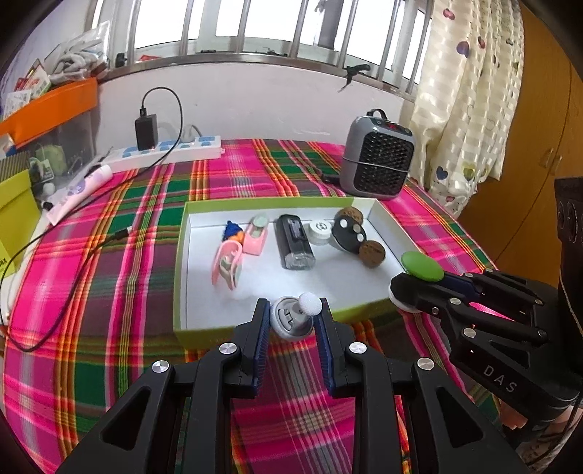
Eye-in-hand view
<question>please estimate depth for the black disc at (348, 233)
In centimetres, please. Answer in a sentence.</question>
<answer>The estimated depth of the black disc at (348, 233) from the camera is 24.6 centimeters.</answer>
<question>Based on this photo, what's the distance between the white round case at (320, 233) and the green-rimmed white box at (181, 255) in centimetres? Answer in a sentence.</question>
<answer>The distance separating the white round case at (320, 233) and the green-rimmed white box at (181, 255) is roughly 14.2 centimeters.</answer>
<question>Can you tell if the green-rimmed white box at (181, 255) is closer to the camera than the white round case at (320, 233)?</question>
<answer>Yes</answer>
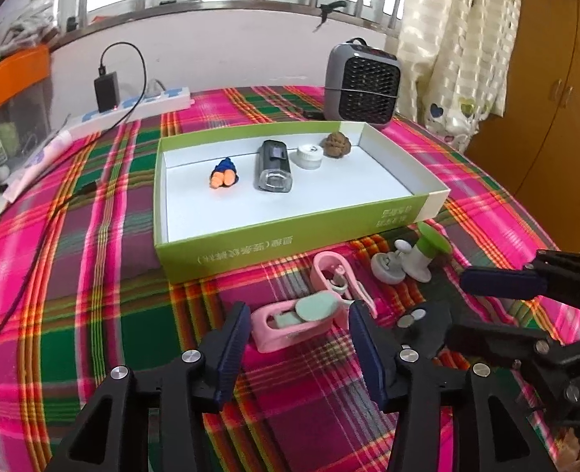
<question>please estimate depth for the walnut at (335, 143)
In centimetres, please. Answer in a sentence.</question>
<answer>The estimated depth of the walnut at (335, 143) from the camera is 25.8 centimeters.</answer>
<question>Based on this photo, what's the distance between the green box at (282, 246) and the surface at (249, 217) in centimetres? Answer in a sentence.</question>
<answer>The distance separating the green box at (282, 246) and the surface at (249, 217) is roughly 4.9 centimeters.</answer>
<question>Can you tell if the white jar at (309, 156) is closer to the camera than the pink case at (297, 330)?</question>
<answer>No</answer>
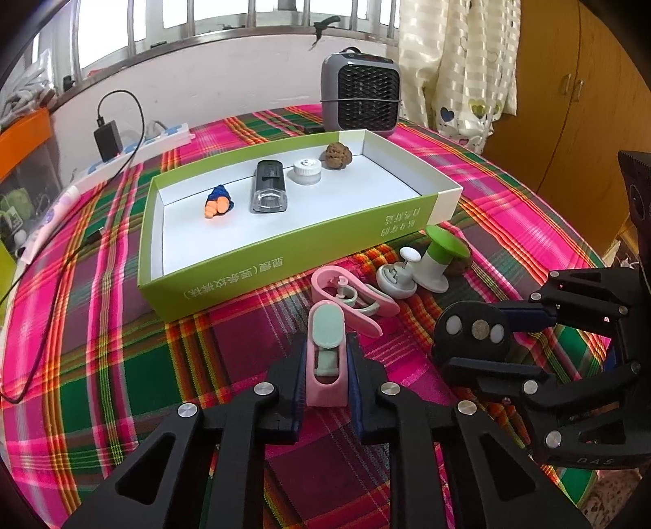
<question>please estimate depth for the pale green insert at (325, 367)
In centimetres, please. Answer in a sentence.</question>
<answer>The estimated depth of the pale green insert at (325, 367) from the camera is 10.5 centimeters.</answer>
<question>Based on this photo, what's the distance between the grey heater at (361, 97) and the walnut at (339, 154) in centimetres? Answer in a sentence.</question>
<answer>The distance separating the grey heater at (361, 97) and the walnut at (339, 154) is roughly 12.6 centimeters.</answer>
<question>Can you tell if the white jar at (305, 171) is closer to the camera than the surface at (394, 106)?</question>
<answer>Yes</answer>
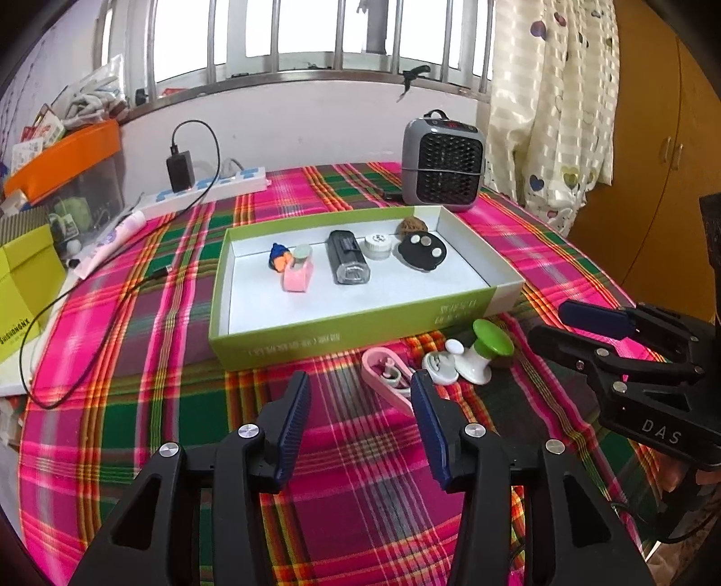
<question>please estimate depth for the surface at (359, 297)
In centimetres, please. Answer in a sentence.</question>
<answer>The estimated depth of the surface at (359, 297) from the camera is 23.1 centimeters.</answer>
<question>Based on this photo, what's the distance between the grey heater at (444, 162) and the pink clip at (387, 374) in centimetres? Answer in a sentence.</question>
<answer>The distance separating the grey heater at (444, 162) and the pink clip at (387, 374) is roughly 29.0 centimeters.</answer>
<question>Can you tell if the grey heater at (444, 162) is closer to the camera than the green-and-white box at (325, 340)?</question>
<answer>No</answer>
